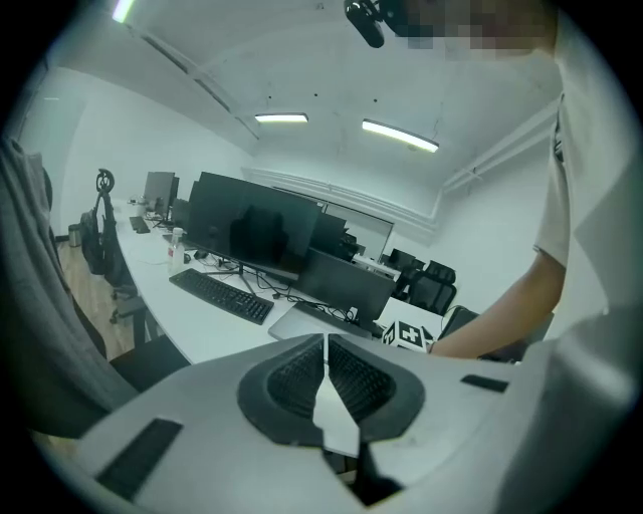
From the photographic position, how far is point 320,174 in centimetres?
347.3

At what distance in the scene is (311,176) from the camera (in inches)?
139.38

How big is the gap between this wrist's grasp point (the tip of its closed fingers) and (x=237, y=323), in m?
0.476

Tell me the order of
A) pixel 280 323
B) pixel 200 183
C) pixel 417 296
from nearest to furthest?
pixel 280 323 < pixel 200 183 < pixel 417 296

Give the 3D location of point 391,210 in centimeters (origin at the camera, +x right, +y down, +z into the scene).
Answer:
(148.2, -100.7, 303.0)

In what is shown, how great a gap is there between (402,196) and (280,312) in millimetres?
3493

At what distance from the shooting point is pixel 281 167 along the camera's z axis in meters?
3.750

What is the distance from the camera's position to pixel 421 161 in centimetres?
267.0

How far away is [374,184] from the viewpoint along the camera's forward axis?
3.159 meters

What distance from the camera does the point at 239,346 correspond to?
36.4 cm

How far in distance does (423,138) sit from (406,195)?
4.859 ft

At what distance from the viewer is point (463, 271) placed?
5.962ft

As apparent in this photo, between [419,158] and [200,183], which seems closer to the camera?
[200,183]

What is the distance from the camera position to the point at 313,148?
343.5 cm

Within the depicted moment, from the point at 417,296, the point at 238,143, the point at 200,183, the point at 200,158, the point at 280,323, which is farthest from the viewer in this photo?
the point at 238,143

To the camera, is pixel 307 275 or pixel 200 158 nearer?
pixel 307 275

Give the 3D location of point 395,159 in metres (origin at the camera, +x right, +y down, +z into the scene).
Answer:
(1.666, -2.248, 2.926)

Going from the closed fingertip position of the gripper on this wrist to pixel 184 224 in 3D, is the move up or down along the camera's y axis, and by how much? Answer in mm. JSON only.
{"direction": "up", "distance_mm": 366}

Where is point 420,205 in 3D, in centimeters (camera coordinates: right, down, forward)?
(216.7, -114.5, 292.4)

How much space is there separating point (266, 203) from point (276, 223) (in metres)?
0.098

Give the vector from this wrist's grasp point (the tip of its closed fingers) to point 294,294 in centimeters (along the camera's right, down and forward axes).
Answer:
(-15.3, 14.5, 65.7)

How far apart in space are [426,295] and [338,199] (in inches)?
118.86

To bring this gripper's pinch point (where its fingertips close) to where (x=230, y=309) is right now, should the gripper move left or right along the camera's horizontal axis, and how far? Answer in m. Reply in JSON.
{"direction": "left", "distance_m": 0.336}

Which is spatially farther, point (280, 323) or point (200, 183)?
point (200, 183)

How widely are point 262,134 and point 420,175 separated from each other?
4.587 meters

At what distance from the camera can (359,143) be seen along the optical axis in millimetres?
2992

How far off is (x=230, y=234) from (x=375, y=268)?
9.652 feet
